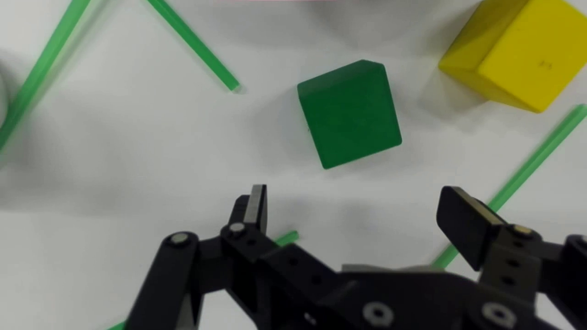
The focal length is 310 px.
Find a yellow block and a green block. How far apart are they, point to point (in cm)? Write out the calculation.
Yellow block: pixel (516, 54), depth ≈ 16.9 cm
Green block: pixel (345, 96), depth ≈ 17.5 cm
Offset in the image plane ≈ 9.4 cm
Depth offset = 17.5 - 16.9 = 0.6 cm
Total distance = √(offset in the image plane² + depth offset²) = √(9.4² + 0.6²) = 9.4 cm
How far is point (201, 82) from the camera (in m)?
0.23
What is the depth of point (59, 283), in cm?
29.0
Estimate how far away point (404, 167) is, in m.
0.25
